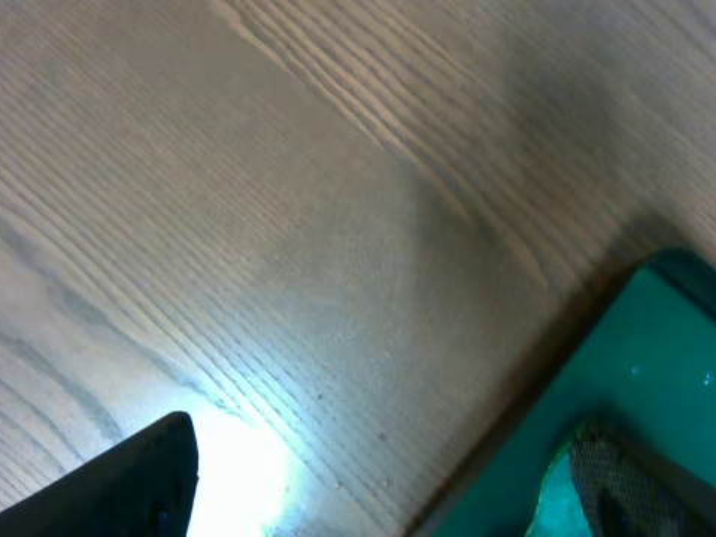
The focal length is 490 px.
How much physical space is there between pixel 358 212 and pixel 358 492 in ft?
0.562

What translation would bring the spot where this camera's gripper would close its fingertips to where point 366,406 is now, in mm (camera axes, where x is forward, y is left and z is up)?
(201, -1, -50)

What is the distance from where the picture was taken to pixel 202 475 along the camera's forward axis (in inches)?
11.54

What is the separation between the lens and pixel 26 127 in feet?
1.029

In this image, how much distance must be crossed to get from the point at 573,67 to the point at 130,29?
0.958ft

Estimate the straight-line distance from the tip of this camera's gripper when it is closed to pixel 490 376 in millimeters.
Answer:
219

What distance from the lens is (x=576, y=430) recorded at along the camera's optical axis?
11.23 inches

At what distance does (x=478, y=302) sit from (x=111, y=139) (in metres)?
0.252

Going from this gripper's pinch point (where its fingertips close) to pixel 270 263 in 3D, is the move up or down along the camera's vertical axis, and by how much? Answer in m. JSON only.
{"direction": "up", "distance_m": 0.037}

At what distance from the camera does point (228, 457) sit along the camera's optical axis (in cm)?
29.4

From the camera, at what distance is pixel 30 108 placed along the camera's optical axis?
12.39 inches

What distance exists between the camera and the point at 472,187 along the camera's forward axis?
1.012ft

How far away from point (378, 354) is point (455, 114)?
163mm

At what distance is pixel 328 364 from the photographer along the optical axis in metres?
0.298

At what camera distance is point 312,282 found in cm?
30.3

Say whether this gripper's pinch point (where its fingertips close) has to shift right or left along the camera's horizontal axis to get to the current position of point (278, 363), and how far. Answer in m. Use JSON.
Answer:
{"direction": "left", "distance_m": 0.053}

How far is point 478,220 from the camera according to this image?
0.306m

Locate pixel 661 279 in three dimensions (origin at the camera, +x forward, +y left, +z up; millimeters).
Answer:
(294, -193, -7)

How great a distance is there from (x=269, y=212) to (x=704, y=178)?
28.7 centimetres

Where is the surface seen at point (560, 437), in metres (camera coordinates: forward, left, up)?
(0.285, -0.123, -0.102)

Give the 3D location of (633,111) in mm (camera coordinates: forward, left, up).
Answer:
(312, -185, 106)

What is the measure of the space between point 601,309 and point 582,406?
61mm
